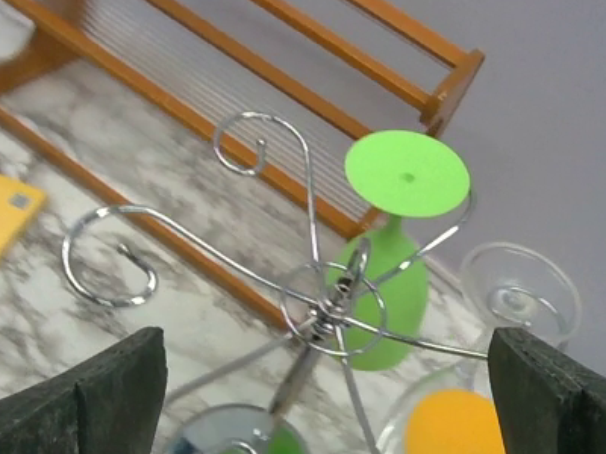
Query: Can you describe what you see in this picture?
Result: I see a shiny metal stand with curled arms on a marble-patterned surface, with a green object hanging from it, clear glass-like items and an orange object nearby, a brown wooden rack behind it, and dark gripper fingers at the bottom corners.
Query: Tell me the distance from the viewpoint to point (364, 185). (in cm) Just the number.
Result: 34.5
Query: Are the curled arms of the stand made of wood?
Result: No, the stand's curled arms are shiny metal.
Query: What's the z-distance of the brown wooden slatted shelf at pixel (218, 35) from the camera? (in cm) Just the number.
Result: 69.5
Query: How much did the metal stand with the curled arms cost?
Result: I can't tell what the metal stand cost from the photo.
